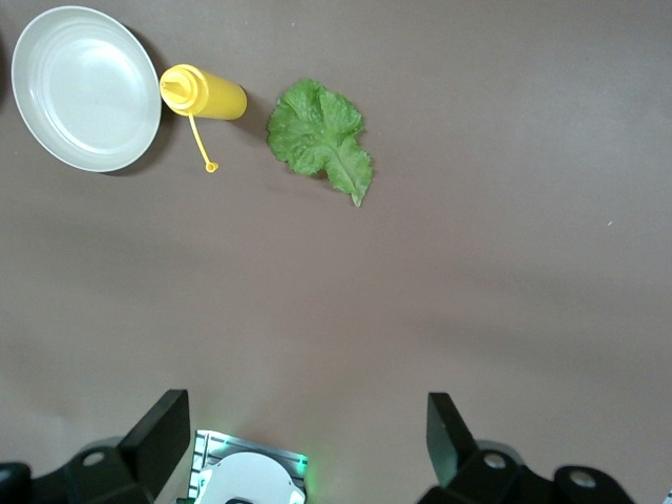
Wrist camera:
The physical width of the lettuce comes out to 0.143 m.
